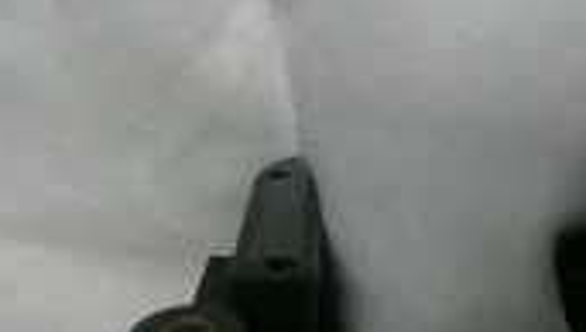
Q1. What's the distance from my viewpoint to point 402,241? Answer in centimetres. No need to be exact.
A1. Around 8 centimetres

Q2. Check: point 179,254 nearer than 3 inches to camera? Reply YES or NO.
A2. NO

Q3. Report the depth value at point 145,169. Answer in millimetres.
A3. Around 120 millimetres

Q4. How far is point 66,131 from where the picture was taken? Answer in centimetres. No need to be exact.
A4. Around 12 centimetres

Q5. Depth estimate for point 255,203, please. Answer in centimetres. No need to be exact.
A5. Around 9 centimetres

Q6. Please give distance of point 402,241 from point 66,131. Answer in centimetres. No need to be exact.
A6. Around 7 centimetres

